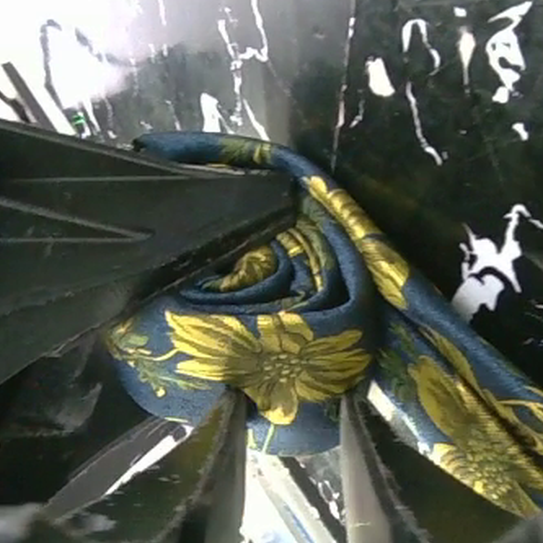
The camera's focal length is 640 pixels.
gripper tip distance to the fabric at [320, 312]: 2.8 centimeters
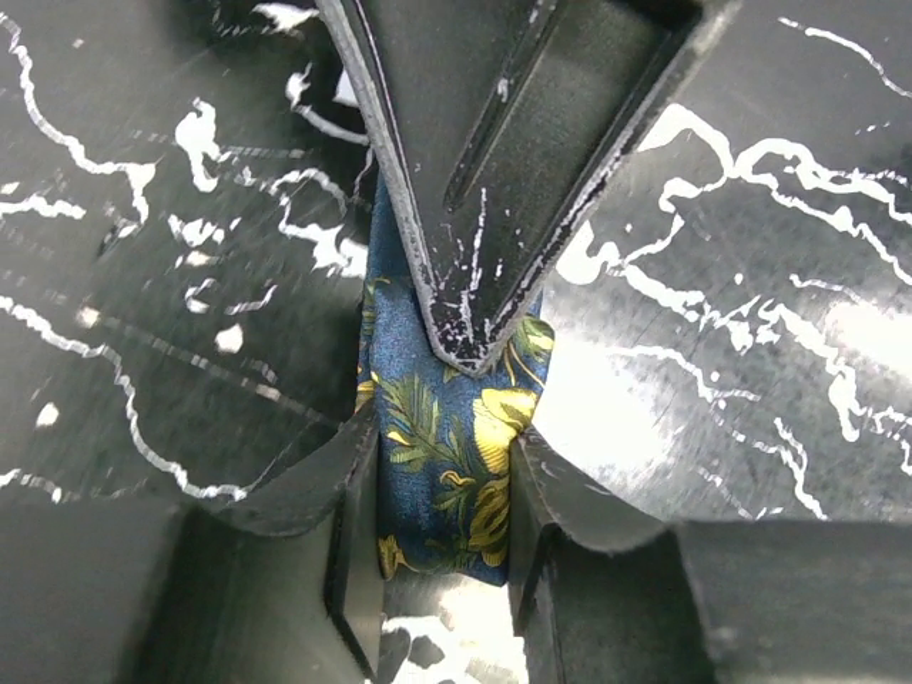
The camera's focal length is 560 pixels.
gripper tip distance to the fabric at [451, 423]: 3.2 centimeters
